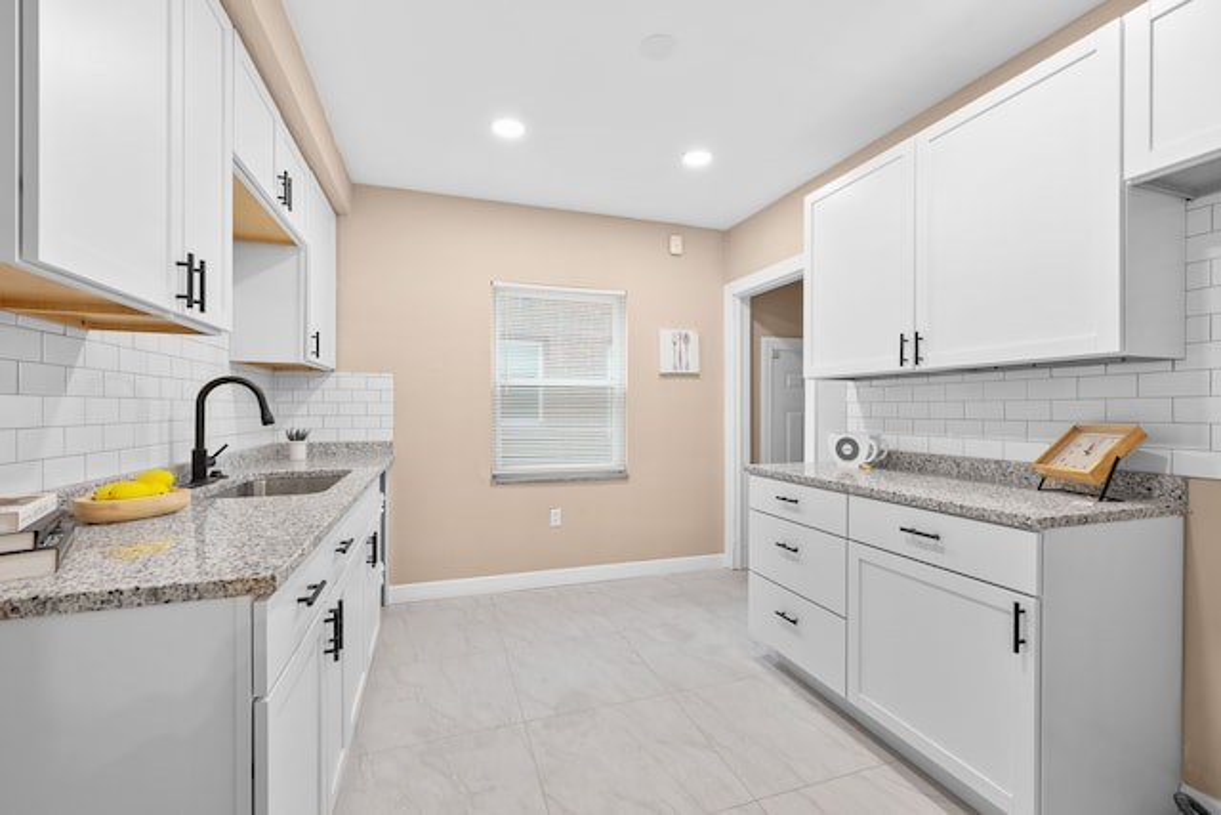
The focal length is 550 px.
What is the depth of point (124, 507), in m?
1.320
